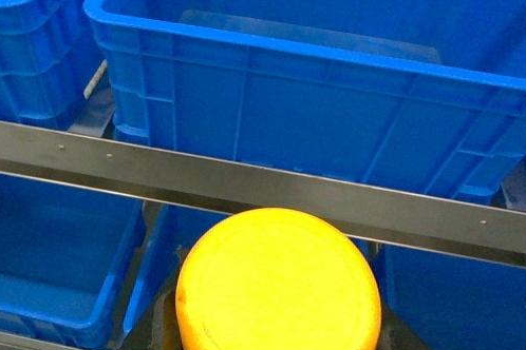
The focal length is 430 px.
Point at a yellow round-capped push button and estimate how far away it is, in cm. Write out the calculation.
Location: (278, 303)
Edges: (177, 314), (379, 314)
Size in the image = 379 - 177 = 202 px
True size ≈ 3.5 cm
Depth = focal length × true size / size in the image = 430 × 3.5 / 202 = 7.5 cm
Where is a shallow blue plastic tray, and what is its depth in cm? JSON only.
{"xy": [287, 81], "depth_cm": 36.1}
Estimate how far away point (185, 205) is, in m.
0.517
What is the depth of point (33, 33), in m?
0.388
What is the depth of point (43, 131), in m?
0.456
